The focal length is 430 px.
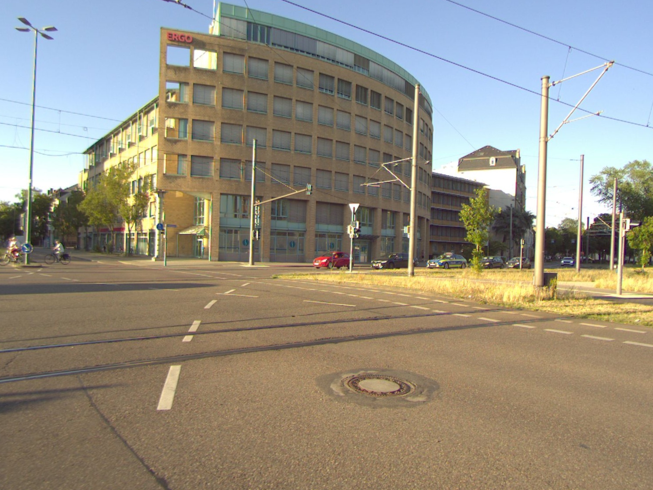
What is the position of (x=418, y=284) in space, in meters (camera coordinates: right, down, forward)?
(3.44, 1.42, 16.50)

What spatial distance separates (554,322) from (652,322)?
2491mm

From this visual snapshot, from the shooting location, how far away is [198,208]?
55.0 meters

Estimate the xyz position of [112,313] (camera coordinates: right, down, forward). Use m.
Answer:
(-4.16, 1.28, 8.17)

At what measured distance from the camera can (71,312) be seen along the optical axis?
26.0 ft

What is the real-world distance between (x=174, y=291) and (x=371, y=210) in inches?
1792

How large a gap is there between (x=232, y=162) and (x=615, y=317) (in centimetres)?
3924

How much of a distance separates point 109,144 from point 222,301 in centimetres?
7405

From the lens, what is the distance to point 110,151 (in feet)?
239

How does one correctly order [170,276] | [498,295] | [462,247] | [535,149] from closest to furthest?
1. [498,295]
2. [535,149]
3. [170,276]
4. [462,247]

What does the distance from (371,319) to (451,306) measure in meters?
3.36

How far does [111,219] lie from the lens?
57.3 metres

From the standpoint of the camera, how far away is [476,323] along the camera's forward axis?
9.07 metres

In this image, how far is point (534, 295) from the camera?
1441 centimetres

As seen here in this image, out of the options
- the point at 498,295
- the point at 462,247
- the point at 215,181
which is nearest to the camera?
the point at 498,295

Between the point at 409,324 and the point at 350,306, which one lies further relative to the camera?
the point at 350,306

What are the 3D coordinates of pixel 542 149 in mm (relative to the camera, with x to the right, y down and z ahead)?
(7394, -3146, 15341)

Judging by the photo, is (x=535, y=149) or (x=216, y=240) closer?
(x=535, y=149)

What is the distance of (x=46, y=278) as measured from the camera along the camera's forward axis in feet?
52.6

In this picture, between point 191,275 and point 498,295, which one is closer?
point 498,295

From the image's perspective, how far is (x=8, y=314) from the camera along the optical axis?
7.69 m

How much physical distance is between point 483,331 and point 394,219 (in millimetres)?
52961

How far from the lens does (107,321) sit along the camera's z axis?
7.41 m
